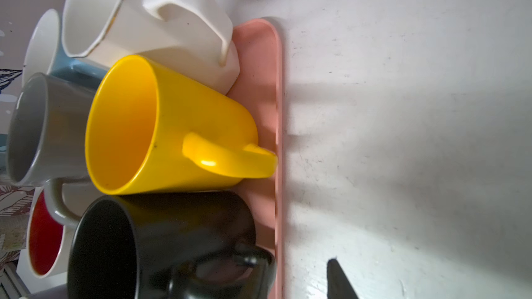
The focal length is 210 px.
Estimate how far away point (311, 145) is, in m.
0.18
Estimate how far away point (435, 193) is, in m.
0.14
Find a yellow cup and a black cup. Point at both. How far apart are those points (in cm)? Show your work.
Yellow cup: at (172, 138), depth ≈ 11.4 cm
Black cup: at (155, 260), depth ≈ 11.2 cm
Difference in the image plane ≈ 6.2 cm
Depth difference = 11.4 - 11.2 = 0.2 cm
Straight-line distance = √(difference in the image plane² + depth difference²) = √(6.2² + 0.2²) = 6.2 cm
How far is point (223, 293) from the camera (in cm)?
11.1
